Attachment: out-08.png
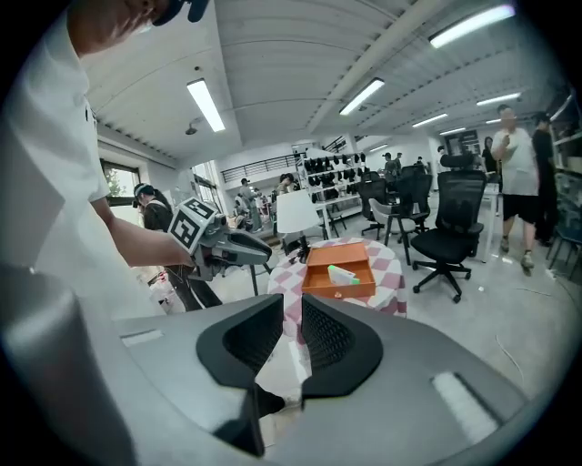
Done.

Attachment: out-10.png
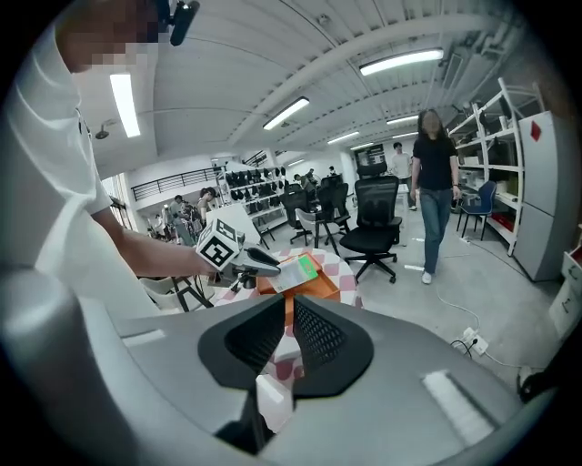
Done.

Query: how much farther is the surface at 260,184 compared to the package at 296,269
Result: Approx. 3277 mm.
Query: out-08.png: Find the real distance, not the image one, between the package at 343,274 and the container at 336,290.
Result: Approx. 57 mm.
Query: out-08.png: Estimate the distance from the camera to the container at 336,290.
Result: Approx. 406 mm.
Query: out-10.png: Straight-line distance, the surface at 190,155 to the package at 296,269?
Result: Approx. 3912 mm.
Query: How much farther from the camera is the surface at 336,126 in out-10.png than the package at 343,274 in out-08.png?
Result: 3550 mm.
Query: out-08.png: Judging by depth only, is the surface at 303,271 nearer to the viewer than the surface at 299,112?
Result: Yes.
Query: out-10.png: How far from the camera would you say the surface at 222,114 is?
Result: Approx. 2048 mm.
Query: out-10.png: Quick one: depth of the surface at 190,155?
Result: Approx. 2685 mm.
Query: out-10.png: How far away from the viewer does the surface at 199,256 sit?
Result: Approx. 277 mm.
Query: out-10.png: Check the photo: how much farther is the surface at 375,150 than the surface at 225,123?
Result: Approx. 2233 mm.
